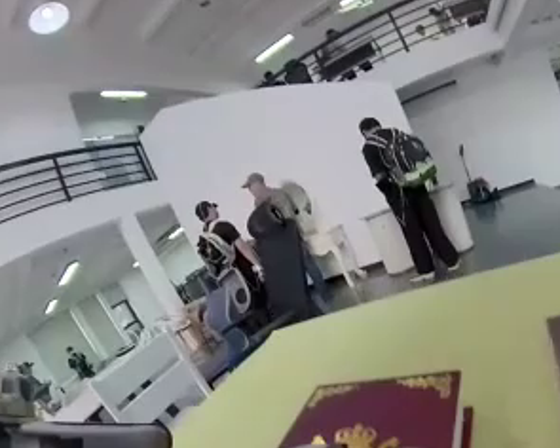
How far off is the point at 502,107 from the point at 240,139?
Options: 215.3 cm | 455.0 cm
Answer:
455.0 cm
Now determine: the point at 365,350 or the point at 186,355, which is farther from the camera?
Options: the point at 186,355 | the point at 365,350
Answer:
the point at 186,355
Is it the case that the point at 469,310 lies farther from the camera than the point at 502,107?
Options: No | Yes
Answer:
No
